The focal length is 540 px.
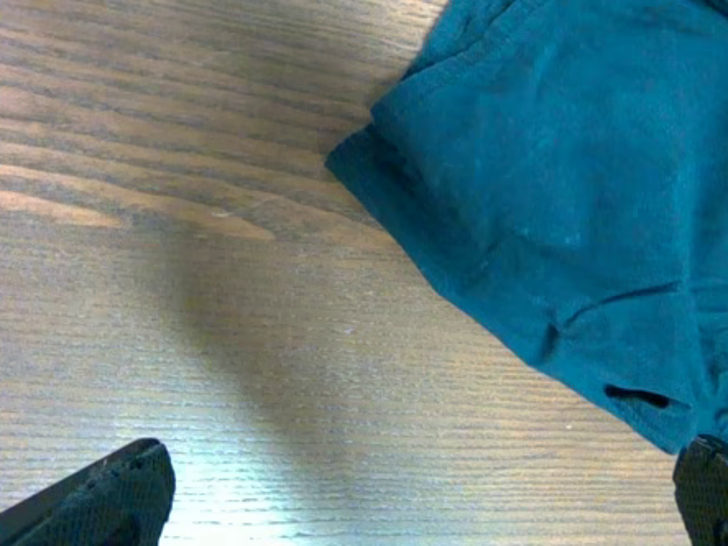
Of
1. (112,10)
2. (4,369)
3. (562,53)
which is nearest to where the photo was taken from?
(4,369)

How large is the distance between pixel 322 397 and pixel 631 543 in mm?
173

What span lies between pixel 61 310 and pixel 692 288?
307mm

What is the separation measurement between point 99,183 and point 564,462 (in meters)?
0.25

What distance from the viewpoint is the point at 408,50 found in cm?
27.4

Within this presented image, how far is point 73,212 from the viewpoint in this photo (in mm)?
236

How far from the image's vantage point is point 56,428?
0.22 metres

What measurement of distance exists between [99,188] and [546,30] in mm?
239

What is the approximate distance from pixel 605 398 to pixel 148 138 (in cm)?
25.0

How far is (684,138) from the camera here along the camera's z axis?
0.29m

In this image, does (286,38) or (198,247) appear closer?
(198,247)

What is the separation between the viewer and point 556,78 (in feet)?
0.93

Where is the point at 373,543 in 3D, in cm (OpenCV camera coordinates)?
(0.5, 11.9, 23.4)

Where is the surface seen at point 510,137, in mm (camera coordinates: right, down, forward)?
(76, -70, 270)

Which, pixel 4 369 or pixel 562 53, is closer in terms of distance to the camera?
pixel 4 369

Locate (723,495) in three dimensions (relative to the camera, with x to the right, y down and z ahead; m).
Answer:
(0.055, 0.034, 0.075)

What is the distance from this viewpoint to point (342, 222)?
254mm

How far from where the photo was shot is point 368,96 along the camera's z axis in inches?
10.48

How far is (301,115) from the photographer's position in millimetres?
259

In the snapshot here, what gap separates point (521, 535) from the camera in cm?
24.4

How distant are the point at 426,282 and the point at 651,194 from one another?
0.14 m

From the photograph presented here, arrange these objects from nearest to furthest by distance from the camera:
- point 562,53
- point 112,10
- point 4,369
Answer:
point 4,369 → point 112,10 → point 562,53

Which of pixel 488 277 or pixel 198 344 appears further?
pixel 488 277
